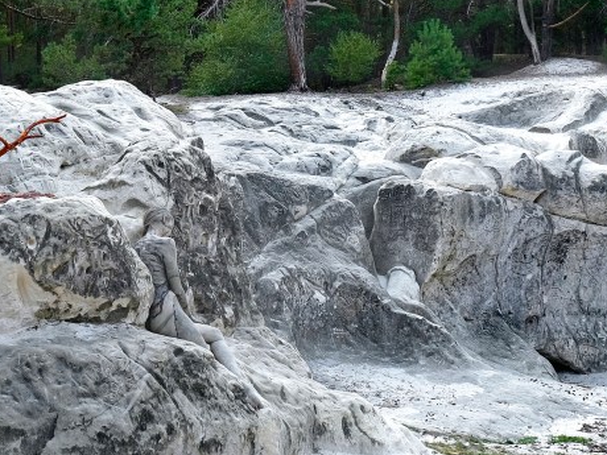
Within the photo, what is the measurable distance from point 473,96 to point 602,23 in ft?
46.8

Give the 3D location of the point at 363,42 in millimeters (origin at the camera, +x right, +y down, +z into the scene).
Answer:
(1847, -5691, 31126)

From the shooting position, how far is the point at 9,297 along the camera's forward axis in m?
7.36

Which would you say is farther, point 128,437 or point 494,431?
point 494,431

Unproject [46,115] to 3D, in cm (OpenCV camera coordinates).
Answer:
(-343, -150, 1350)

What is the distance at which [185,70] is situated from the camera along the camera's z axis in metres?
30.5

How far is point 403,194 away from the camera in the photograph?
1702cm

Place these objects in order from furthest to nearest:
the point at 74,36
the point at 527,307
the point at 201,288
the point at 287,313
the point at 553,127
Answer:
the point at 74,36, the point at 553,127, the point at 527,307, the point at 287,313, the point at 201,288

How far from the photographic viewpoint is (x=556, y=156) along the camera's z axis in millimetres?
18377

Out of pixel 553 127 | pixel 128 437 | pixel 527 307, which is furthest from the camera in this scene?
pixel 553 127

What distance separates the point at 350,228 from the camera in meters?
16.4

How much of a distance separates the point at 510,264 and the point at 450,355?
2.92 metres

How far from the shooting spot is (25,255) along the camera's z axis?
7366mm

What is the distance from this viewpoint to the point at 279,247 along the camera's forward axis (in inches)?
612

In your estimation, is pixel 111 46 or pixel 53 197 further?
pixel 111 46

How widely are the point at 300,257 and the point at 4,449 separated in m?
9.19

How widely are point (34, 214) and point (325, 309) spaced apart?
26.1 feet

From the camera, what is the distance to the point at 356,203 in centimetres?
1727

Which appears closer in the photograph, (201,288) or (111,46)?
(201,288)

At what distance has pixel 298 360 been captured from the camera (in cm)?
1074

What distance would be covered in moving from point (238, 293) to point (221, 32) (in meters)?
18.0

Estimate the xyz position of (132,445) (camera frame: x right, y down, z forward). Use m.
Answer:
(-1.17, 1.49, 7.01)

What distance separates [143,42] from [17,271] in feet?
64.0
